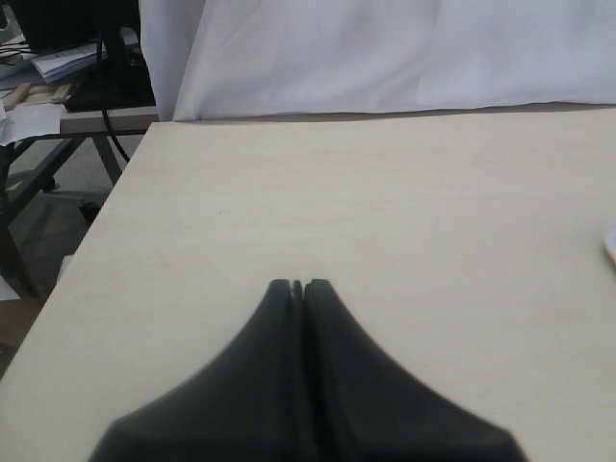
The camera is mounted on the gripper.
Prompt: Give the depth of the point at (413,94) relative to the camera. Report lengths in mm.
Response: 625mm

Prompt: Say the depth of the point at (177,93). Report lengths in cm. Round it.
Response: 67cm

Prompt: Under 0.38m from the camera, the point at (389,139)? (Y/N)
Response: N

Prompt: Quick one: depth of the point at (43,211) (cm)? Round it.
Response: 183cm

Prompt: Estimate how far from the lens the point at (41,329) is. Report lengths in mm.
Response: 374mm

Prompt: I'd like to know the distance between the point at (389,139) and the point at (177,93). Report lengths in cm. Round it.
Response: 31cm

